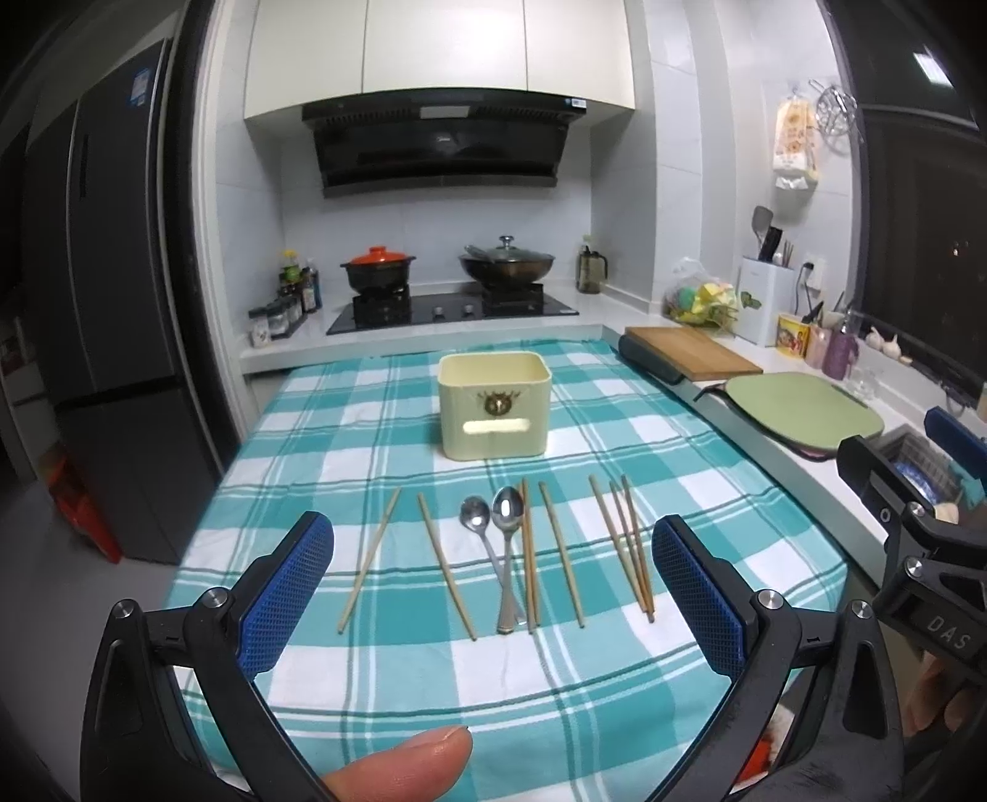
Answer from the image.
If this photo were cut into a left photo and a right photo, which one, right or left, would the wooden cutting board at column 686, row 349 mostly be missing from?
Left.
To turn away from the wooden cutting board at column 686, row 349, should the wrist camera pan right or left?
Left.
